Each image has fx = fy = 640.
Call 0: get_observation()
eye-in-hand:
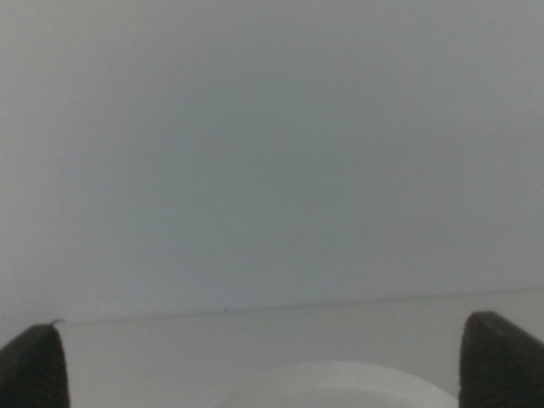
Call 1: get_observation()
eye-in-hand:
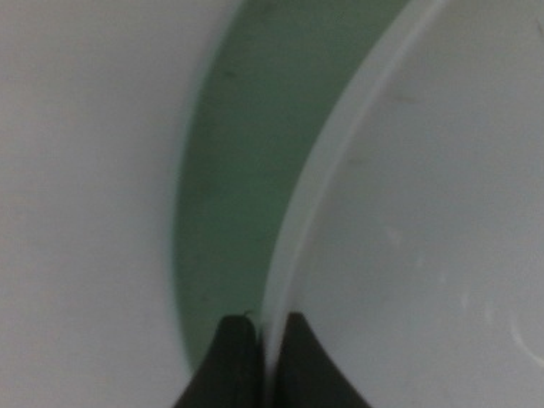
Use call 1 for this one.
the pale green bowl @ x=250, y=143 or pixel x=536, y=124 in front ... pixel x=536, y=124
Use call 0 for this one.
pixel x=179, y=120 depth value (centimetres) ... 60
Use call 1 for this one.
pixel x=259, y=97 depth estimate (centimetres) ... 15
